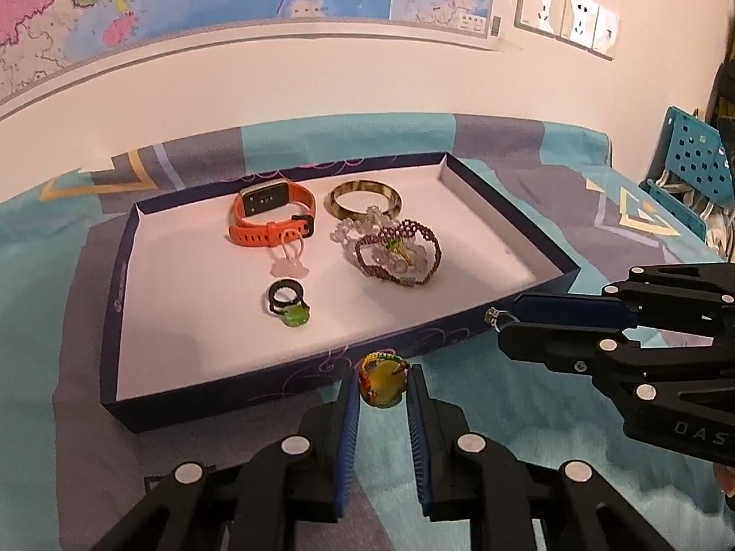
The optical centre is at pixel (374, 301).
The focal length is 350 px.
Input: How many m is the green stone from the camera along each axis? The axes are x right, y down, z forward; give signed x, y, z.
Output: (-0.055, 0.009, 0.208)
